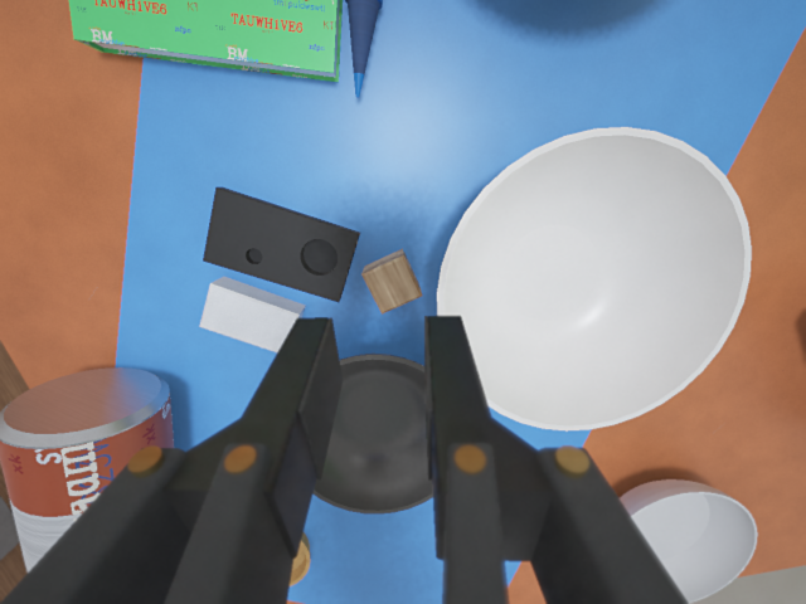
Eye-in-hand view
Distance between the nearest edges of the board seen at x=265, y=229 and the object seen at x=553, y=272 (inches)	2.1 in
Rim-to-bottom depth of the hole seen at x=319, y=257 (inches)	0.3 in
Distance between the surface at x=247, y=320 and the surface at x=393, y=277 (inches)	3.5 in
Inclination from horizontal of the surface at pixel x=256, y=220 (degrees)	0 deg
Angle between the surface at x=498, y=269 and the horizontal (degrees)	9 deg
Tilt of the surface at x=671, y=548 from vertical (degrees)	90 deg
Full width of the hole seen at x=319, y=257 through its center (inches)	0.8 in
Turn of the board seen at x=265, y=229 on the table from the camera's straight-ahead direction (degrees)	67 deg
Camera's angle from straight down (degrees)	17 deg
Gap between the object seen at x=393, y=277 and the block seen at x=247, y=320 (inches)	1.7 in
